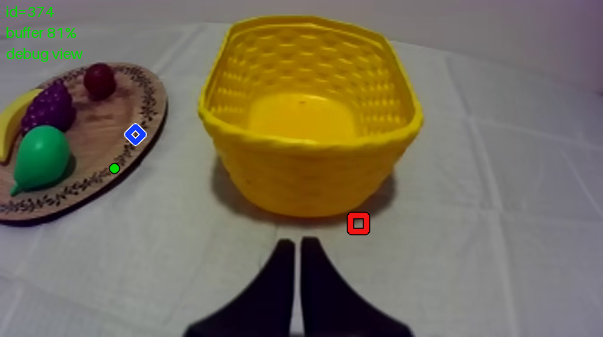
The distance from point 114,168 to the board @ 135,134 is 5.5 cm.
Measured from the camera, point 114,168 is 32.3 cm away.
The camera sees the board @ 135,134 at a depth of 36.1 cm.
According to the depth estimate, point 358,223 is 31.8 cm from the camera.
